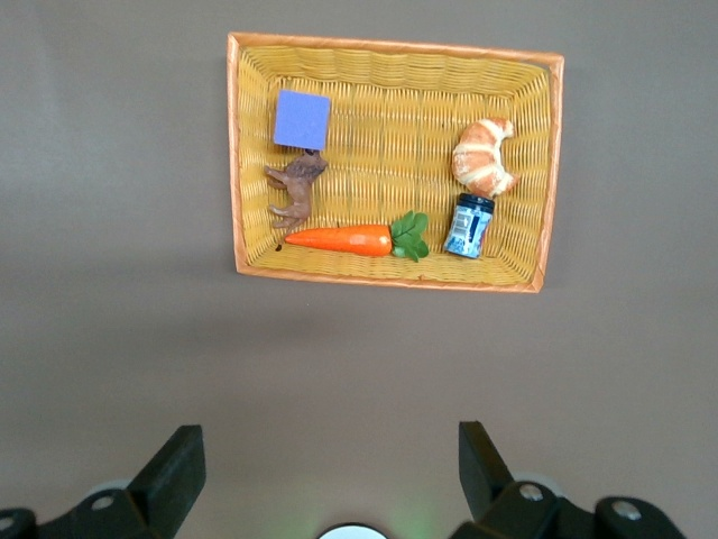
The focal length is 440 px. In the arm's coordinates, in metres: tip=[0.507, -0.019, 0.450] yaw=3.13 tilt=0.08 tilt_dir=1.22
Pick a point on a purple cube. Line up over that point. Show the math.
Purple cube: pixel (303, 112)
Where the gripper would land: (358, 256)
Gap right in the image ≈ -0.061 m
Gap up in the image ≈ 0.177 m
Image right, in the arm's axes = (cos(yaw), sin(yaw)) = (cos(3.13), sin(3.13)) = (-1.000, 0.012)
Image up, in the arm's axes = (-sin(yaw), cos(yaw)) = (-0.012, -1.000)
Move = gap right · image right + gap up · image up = -0.061 · (-1.000, 0.012) + 0.177 · (-0.012, -1.000) = (0.059, -0.178) m
Goal = tip + move = (0.507, -0.019) + (0.059, -0.178) = (0.566, -0.197) m
Length of the move = √(0.059² + (-0.178)²) = 0.188 m
Already lined up (within 0.02 m)? 0.188 ≥ 0.02, so no
